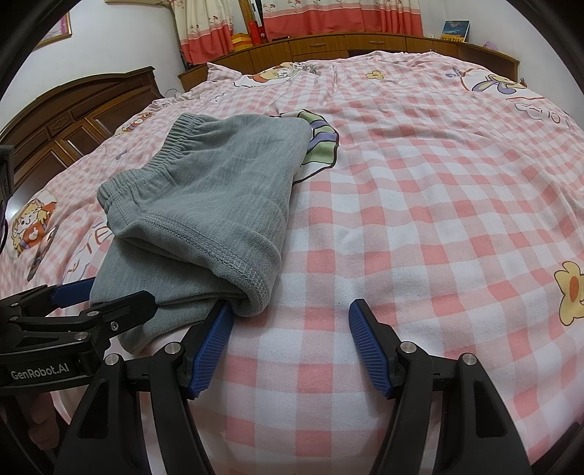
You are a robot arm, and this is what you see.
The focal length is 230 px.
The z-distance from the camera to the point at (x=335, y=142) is 0.223 m.
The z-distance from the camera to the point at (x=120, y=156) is 0.421 m.
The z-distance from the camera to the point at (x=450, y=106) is 0.251 m.
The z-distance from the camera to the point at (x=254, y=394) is 0.089 m.
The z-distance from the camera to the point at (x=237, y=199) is 0.129 m.
